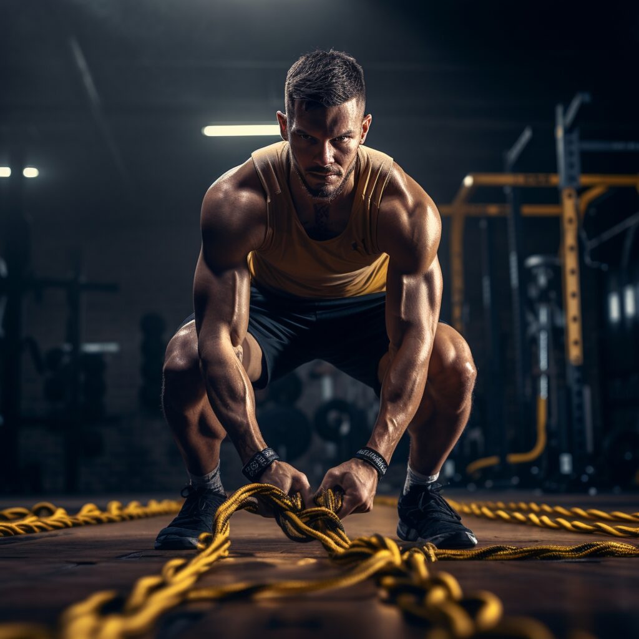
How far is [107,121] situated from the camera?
5.73 metres

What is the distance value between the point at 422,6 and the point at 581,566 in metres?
3.96

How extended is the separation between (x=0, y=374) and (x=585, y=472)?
14.3ft

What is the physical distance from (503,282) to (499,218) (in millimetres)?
937

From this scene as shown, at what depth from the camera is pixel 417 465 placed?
1718mm

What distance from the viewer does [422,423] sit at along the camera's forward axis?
1753mm

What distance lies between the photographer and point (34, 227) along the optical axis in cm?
771

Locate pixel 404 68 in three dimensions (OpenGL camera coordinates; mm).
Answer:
(609, 1795, -4977)

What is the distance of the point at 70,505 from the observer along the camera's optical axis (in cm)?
401

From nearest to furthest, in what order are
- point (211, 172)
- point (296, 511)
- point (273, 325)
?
point (296, 511) < point (273, 325) < point (211, 172)

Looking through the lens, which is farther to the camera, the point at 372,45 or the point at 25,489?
the point at 25,489

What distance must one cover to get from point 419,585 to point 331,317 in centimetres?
112

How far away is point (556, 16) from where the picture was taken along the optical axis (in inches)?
171

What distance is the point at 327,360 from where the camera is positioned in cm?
201

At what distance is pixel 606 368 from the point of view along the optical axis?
6.36m

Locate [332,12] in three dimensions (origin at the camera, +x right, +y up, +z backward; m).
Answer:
(0.08, 1.95, -4.42)

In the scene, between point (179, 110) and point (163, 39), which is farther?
point (179, 110)

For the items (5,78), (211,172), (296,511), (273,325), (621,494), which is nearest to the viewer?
(296,511)

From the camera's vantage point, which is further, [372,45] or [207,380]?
[372,45]

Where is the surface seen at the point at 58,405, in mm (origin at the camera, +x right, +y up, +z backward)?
(-2777, -921, -7422)

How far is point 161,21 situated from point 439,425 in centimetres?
374

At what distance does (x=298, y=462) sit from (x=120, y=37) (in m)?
4.32

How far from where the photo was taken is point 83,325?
24.7 ft
